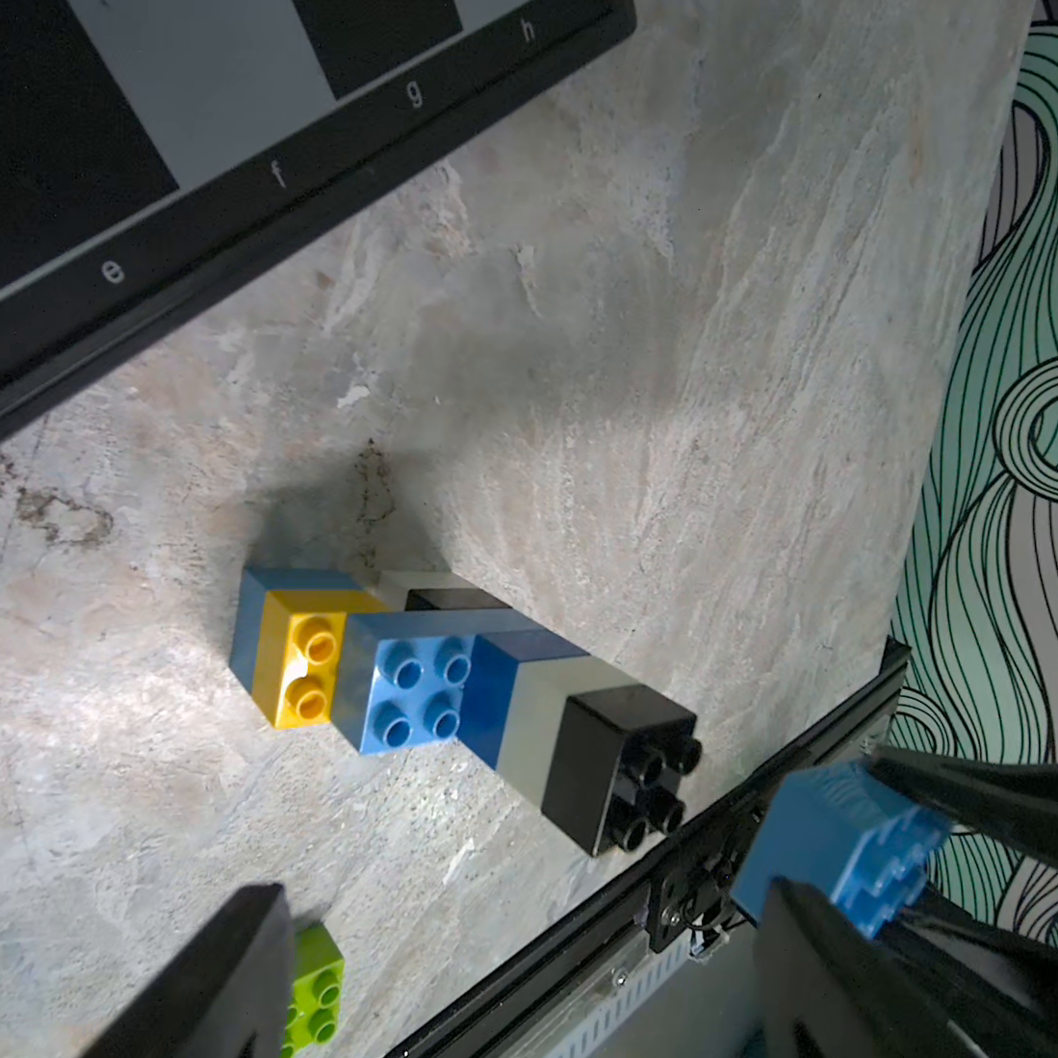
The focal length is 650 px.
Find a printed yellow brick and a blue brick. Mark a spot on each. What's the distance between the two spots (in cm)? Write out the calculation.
Printed yellow brick: at (305, 617), depth ≈ 17.7 cm
Blue brick: at (844, 838), depth ≈ 15.2 cm
Offset across the image ≈ 14.2 cm
Depth offset = 17.7 - 15.2 = 2.5 cm
Straight-line distance = √(offset across the image² + depth offset²) = √(14.2² + 2.5²) = 14.4 cm
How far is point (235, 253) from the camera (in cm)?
13.7
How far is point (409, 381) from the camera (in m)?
0.218
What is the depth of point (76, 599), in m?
0.172
